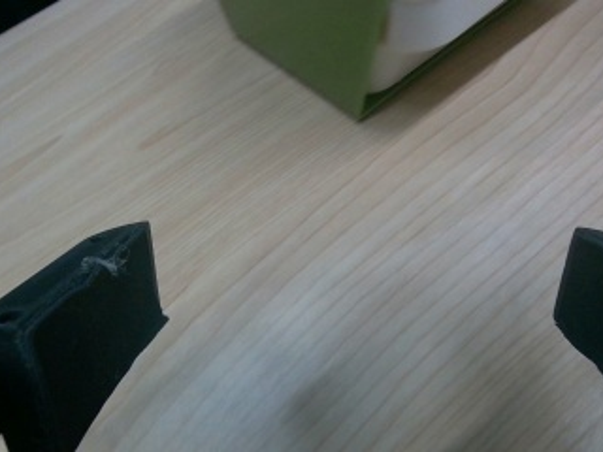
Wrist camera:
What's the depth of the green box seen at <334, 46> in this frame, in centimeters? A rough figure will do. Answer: About 15 cm.
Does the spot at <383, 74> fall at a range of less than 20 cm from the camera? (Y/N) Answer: Y.
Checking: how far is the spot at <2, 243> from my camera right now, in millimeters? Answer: About 201 mm.
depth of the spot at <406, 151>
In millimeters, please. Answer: About 161 mm.
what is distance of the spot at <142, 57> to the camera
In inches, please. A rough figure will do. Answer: About 10 in.
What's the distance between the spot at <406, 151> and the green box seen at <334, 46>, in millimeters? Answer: About 49 mm.
